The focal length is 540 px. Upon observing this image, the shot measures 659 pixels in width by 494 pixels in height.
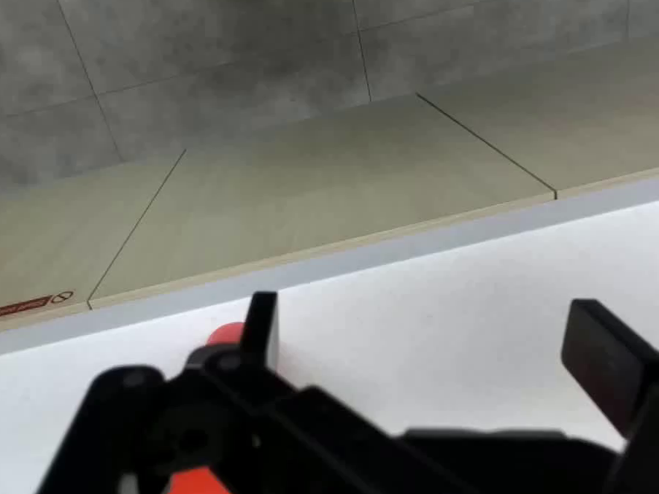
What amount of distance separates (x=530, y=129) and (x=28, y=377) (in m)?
0.66

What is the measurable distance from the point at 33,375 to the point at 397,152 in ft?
1.75

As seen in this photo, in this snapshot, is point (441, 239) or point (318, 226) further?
point (318, 226)

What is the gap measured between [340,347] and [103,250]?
36.1cm

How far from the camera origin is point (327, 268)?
456 mm

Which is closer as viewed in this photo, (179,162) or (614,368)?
(614,368)

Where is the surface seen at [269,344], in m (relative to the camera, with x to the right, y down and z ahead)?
(-0.015, 0.024, 0.131)

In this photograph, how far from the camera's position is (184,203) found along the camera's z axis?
774 millimetres

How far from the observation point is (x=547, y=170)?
0.59m

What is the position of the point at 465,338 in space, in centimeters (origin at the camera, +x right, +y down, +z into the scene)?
(12.2, 8.2, 47.8)

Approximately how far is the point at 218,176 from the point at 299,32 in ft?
1.28

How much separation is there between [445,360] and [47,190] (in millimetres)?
885

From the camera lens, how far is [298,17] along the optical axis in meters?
1.06

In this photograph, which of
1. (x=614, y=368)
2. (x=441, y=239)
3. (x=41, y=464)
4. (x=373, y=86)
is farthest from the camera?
(x=373, y=86)

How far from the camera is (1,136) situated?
1.12m

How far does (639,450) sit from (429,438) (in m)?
0.03

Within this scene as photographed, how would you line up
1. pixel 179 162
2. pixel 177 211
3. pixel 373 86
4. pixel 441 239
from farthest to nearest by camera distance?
pixel 373 86 > pixel 179 162 > pixel 177 211 > pixel 441 239

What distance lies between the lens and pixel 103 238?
0.71m

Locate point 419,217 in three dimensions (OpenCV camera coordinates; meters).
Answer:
(0.092, -0.030, 0.552)

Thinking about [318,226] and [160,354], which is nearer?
[160,354]

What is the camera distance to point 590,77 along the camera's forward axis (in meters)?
0.93

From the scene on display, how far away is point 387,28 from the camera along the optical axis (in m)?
1.08

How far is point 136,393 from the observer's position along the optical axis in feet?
0.34
